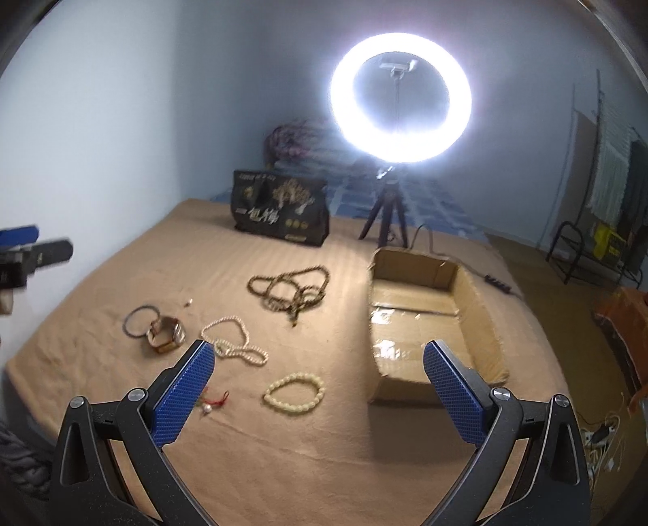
[request] Where should a highlight box go to cover the cardboard box seen at (424, 298), left or right?
[reply] right
[request] If you covered the right half of this photo with your hand, would most of the cardboard box seen at (424, 298) still be visible?
[reply] no
